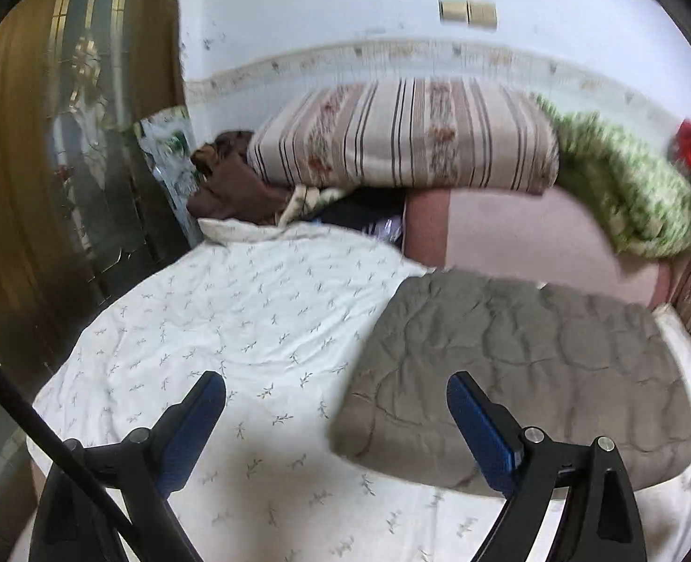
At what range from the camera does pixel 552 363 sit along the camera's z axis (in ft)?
0.75

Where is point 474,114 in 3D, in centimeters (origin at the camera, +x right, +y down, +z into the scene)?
(28.5, -36.7, 51.1)

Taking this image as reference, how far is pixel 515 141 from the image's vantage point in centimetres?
46.9

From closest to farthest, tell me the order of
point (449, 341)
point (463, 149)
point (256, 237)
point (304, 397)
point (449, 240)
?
1. point (449, 341)
2. point (304, 397)
3. point (463, 149)
4. point (449, 240)
5. point (256, 237)

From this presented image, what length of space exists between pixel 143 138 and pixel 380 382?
101.3 centimetres

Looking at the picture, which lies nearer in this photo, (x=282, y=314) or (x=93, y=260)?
(x=282, y=314)

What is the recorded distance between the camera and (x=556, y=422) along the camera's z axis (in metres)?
0.18

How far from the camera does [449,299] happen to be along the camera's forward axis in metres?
0.35

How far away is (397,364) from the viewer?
0.26m

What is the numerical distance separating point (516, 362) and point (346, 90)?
768mm

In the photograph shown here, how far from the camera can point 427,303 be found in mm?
354

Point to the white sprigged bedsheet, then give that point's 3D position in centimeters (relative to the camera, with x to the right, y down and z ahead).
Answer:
[227,317], at (-20.8, 6.3, 47.7)

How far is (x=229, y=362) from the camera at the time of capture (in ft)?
1.26

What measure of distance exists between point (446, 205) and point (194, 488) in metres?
0.66

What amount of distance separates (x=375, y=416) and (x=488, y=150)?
547 mm

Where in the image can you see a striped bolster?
[404, 134]

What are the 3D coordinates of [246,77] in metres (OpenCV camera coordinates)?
(-0.356, -0.752, 0.823)

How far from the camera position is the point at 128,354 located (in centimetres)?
37.5

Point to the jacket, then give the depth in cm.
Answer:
(517,368), 23.4 cm

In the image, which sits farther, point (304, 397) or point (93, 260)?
point (93, 260)
